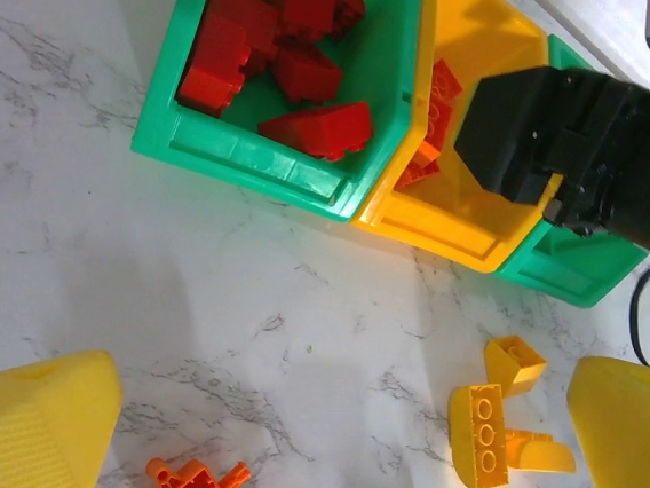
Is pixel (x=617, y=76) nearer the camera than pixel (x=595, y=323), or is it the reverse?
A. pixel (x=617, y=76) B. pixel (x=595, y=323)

B.

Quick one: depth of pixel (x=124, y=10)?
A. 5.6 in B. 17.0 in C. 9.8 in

C.

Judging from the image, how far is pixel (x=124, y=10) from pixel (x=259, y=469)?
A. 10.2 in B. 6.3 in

A.

